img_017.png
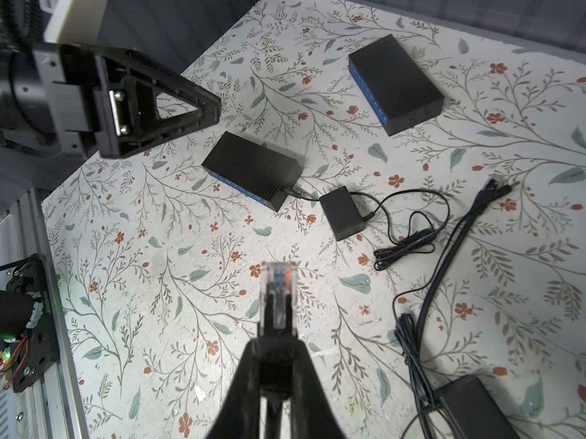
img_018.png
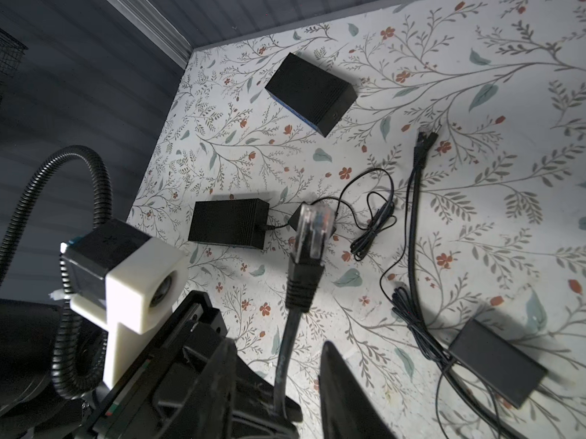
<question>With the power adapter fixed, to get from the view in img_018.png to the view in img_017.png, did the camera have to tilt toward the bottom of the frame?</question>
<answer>yes</answer>
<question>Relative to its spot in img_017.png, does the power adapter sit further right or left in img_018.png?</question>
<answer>right</answer>
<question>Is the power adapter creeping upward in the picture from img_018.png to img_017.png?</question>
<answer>yes</answer>
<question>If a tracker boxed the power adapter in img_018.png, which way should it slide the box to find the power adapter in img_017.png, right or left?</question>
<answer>left</answer>
